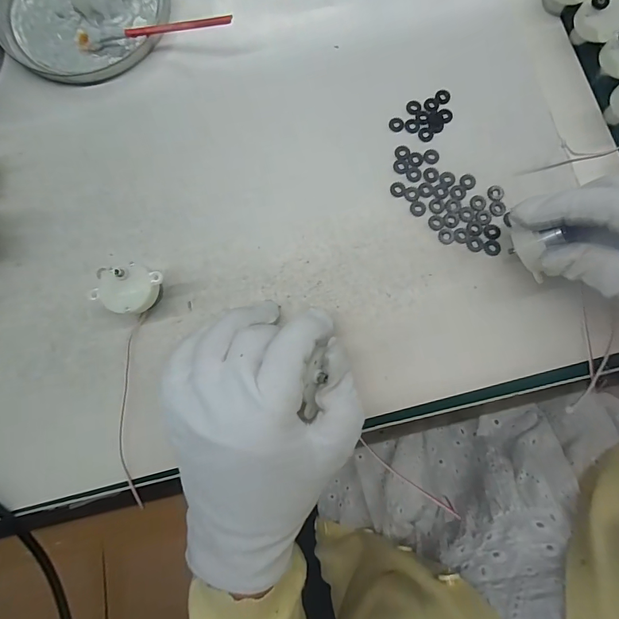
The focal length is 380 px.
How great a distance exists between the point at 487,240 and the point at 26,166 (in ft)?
1.071

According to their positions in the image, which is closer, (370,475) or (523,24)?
(523,24)

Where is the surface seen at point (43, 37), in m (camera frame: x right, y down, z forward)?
(-0.203, -0.209, 0.274)

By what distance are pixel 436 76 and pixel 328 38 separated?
86 millimetres

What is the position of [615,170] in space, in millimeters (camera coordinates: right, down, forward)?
(211, -96, 246)

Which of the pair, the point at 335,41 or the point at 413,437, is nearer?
the point at 335,41

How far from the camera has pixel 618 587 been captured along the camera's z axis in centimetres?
20.4

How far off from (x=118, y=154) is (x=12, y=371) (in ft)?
0.529

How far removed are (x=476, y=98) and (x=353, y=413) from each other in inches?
9.10

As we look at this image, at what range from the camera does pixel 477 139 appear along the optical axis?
0.829ft

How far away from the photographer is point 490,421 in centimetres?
36.6

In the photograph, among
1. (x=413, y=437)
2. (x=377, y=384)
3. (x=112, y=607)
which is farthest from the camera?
(x=112, y=607)

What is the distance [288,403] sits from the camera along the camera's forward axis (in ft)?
0.640

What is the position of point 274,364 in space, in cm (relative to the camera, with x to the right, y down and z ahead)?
(-1.8, 2.7, 20.1)

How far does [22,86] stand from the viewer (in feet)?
0.886

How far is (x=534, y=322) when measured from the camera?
242 mm

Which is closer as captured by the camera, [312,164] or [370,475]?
[312,164]

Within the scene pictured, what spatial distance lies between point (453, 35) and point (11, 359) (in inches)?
15.10

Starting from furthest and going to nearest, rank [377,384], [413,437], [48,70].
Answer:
[413,437] → [48,70] → [377,384]

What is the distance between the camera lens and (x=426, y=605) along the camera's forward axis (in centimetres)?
23.6

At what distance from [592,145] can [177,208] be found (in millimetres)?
293

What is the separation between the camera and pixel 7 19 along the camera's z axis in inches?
10.65

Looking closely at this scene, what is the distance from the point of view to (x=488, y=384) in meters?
0.246
